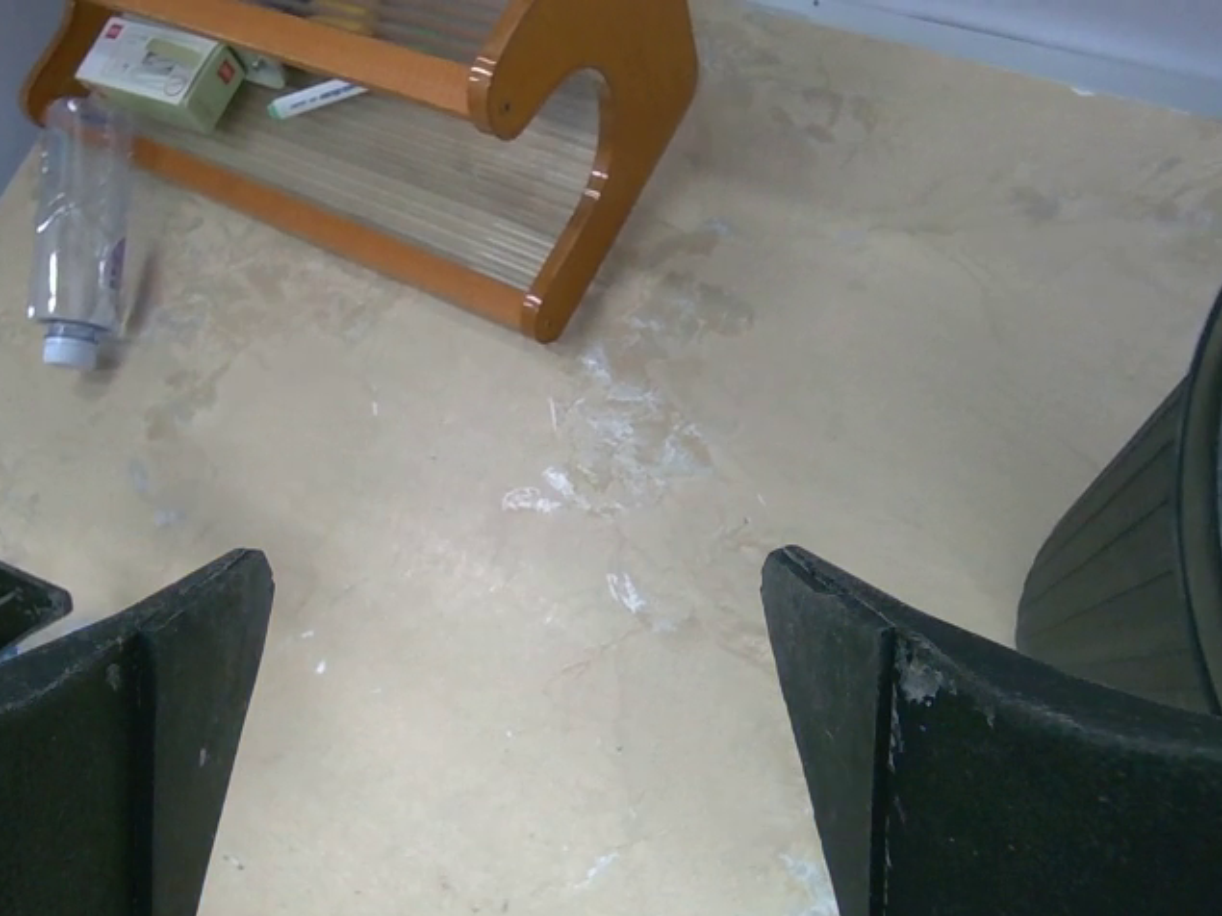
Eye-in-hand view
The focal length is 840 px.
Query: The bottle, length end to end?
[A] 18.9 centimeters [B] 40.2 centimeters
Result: [A]
